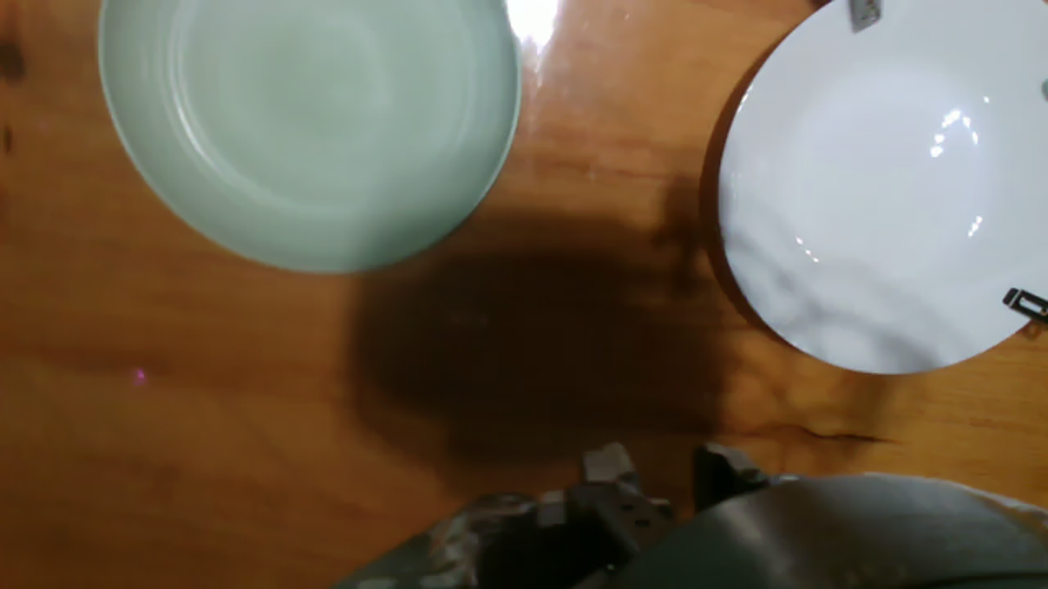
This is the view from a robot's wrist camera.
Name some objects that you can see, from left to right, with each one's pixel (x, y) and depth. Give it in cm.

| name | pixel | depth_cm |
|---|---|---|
| light green plate | [293, 134] | 39.7 |
| white plate | [885, 185] | 40.1 |

